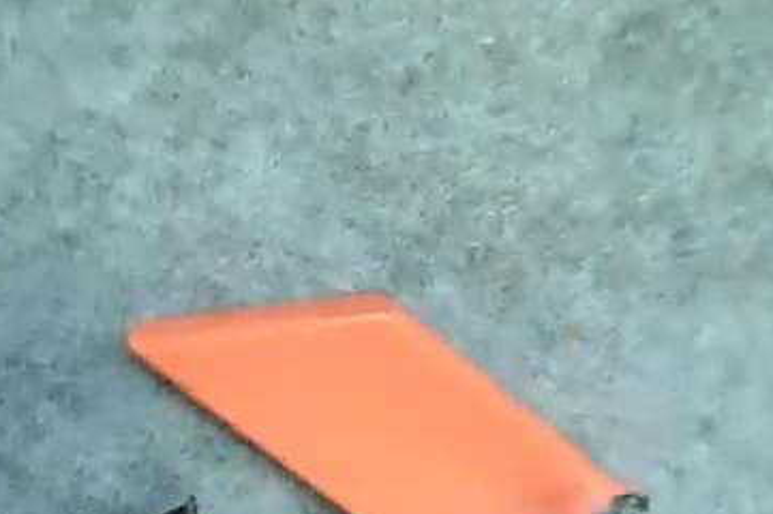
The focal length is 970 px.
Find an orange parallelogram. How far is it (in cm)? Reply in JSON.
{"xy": [345, 390], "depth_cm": 12.5}
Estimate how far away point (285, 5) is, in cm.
12.0
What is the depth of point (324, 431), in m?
0.126
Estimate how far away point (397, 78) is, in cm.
12.3
